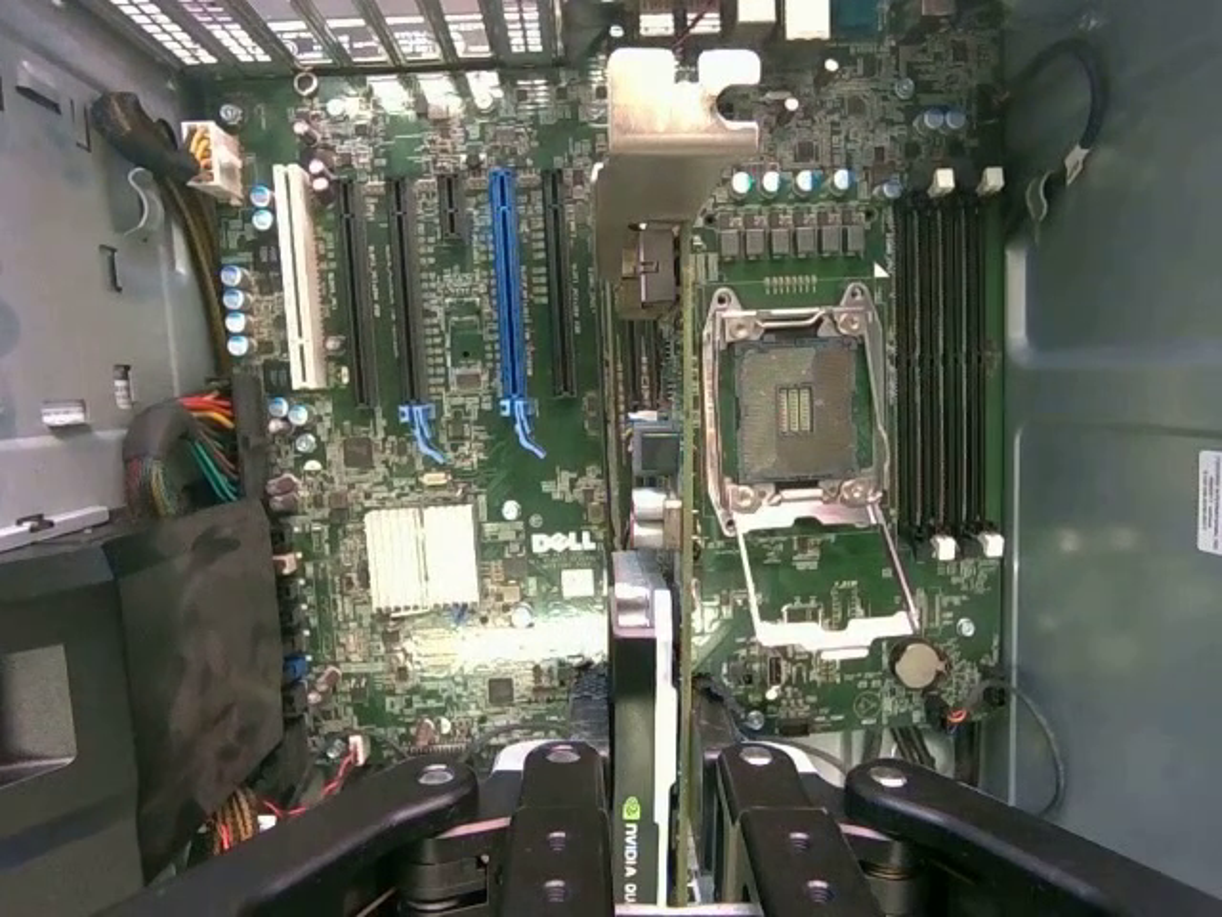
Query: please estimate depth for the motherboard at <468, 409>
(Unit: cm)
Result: 31.0 centimetres or so.
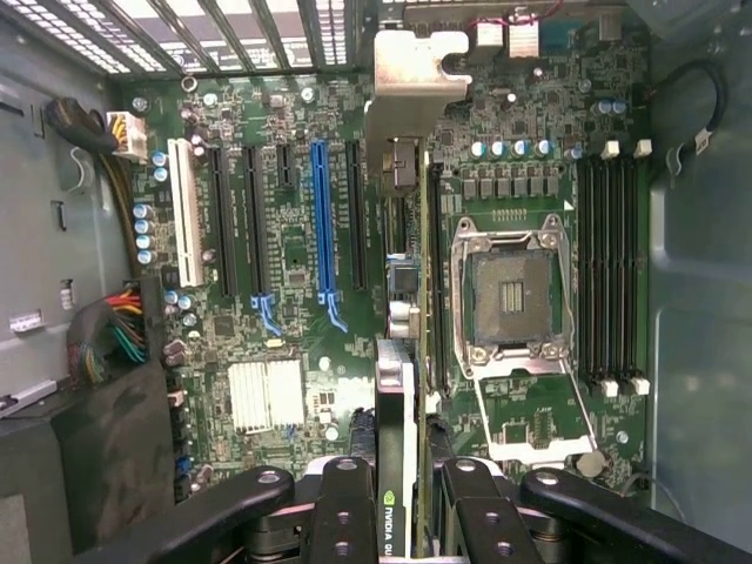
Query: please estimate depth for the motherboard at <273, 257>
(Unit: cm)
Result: 28.6 centimetres or so.
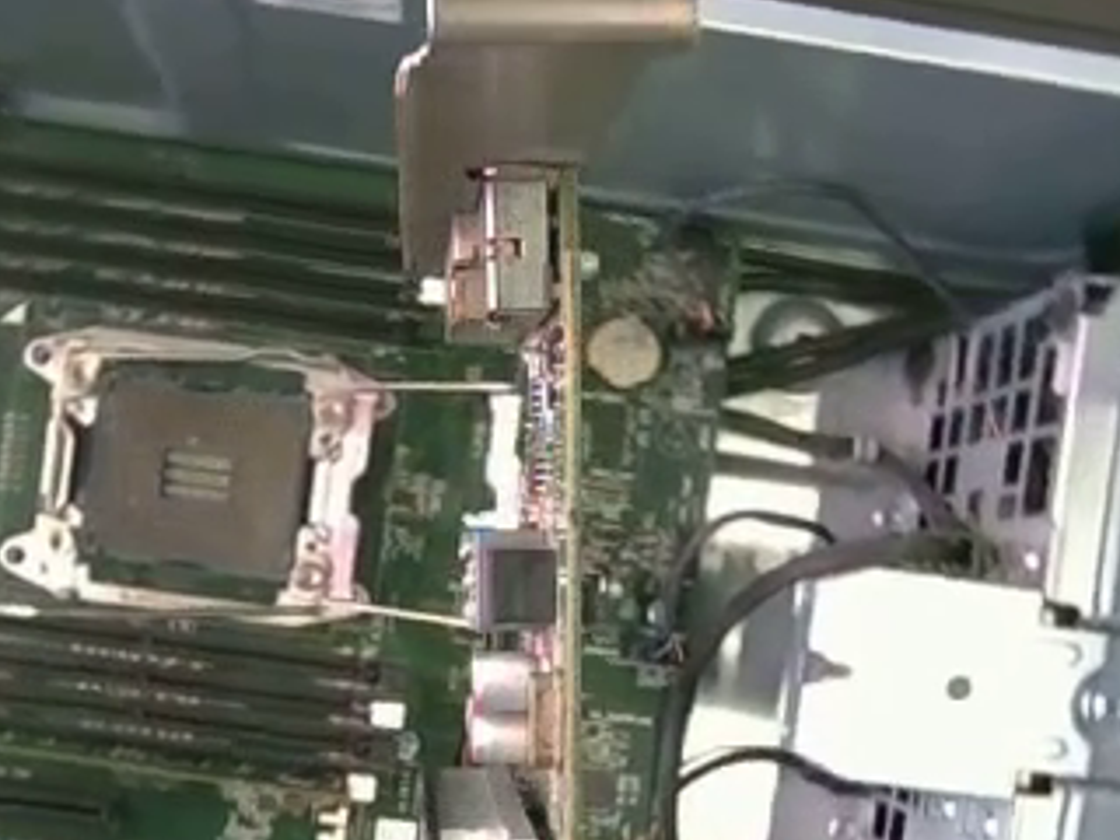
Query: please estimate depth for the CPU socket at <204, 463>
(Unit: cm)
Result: 38.3 centimetres or so.
